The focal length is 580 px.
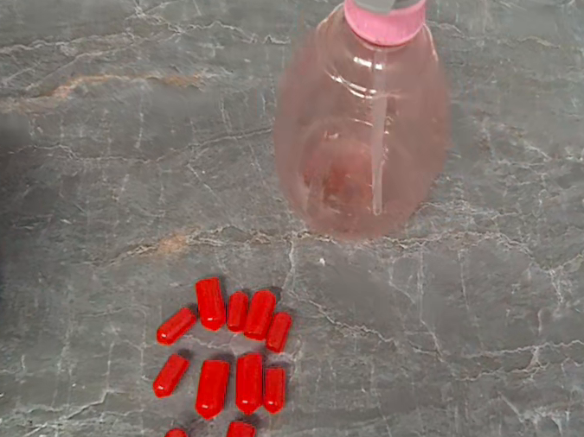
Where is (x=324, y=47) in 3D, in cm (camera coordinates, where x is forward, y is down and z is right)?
(23.8, -6.6, 1.5)

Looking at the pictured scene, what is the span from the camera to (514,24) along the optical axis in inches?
15.45

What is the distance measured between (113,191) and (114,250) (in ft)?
0.106

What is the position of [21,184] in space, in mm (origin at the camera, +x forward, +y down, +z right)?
(329, -17, -138)

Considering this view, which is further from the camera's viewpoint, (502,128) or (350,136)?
(502,128)

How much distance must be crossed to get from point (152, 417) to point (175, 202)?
0.341 feet

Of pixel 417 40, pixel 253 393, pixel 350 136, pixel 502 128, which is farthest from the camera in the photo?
pixel 502 128

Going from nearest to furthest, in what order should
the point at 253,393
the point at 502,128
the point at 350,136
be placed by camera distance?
the point at 350,136, the point at 253,393, the point at 502,128

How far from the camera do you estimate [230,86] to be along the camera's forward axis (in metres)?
0.361

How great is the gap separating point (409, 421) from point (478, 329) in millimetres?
58

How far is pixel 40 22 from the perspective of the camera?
37.8 cm

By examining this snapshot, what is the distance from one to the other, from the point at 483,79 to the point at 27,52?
0.921ft

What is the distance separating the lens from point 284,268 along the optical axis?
310mm

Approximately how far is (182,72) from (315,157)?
135 millimetres

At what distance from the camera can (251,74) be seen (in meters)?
0.365

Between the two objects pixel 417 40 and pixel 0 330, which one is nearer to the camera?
pixel 417 40

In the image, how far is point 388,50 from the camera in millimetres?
221

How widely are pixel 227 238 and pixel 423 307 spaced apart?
0.109 metres

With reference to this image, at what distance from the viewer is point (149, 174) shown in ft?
1.092

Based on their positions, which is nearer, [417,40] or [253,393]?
[417,40]

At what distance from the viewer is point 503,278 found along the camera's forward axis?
31.0cm

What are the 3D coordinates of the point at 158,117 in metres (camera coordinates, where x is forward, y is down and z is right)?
(0.350, -0.055, -0.074)

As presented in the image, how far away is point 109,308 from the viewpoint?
0.986 feet
